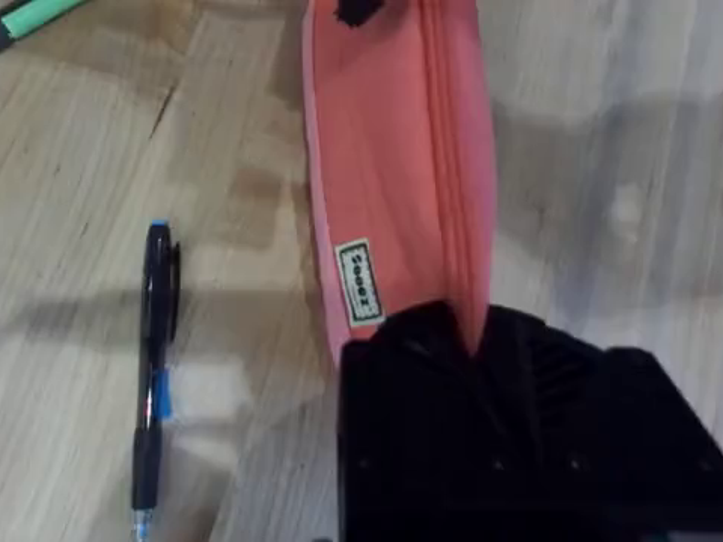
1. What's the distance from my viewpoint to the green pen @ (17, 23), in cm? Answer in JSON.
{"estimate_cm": 25.4}
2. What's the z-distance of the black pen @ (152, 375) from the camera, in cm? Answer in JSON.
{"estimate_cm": 24.3}
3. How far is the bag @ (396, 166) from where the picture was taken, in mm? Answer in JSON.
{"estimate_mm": 210}
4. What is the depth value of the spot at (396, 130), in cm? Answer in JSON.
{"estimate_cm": 21.0}
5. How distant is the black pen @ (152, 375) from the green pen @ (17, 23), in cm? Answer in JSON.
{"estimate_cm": 18.0}
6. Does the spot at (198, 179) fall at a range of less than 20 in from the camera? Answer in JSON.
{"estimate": true}
